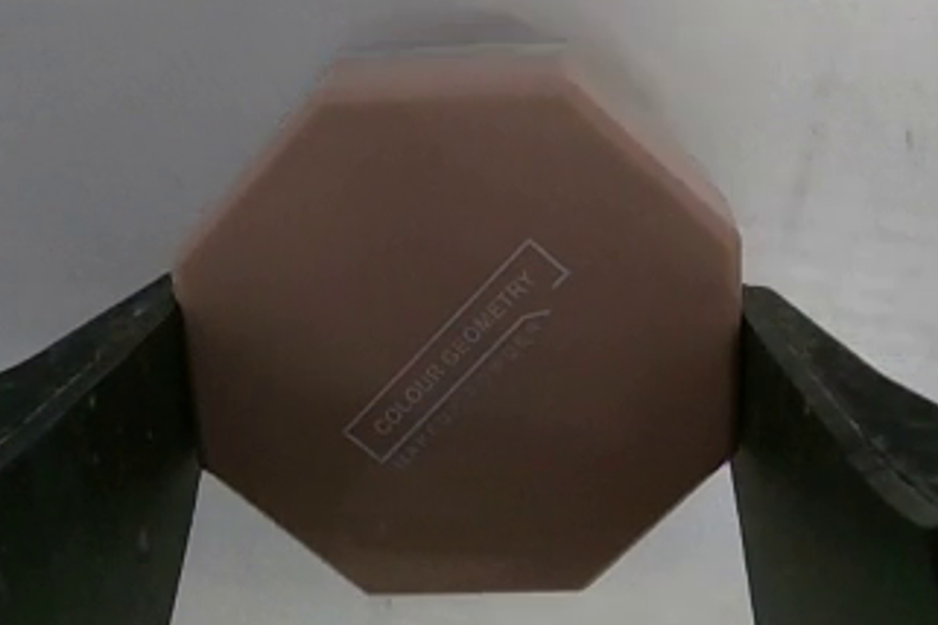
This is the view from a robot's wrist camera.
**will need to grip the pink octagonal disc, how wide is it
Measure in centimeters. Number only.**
6.0

